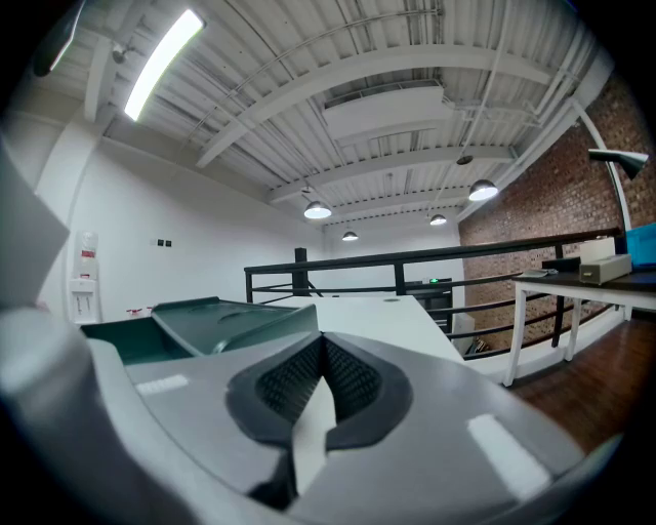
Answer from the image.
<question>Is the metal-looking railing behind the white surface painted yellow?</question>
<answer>No, the railing is black.</answer>
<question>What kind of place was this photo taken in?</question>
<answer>It was taken indoors, in a room with a high white beamed ceiling, white walls and a brick wall.</answer>
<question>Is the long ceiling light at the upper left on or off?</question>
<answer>The long ceiling light is on.</answer>
<question>Which one's nearer, the point at (x=372, y=166) or the point at (x=213, y=225)? Reply in plain English.</question>
<answer>the point at (x=213, y=225)</answer>
<question>How far into the scene is the box at (x=206, y=321), counting from the camera? (in metres) Reply in plain English.</question>
<answer>I'd say 0.21 m.</answer>
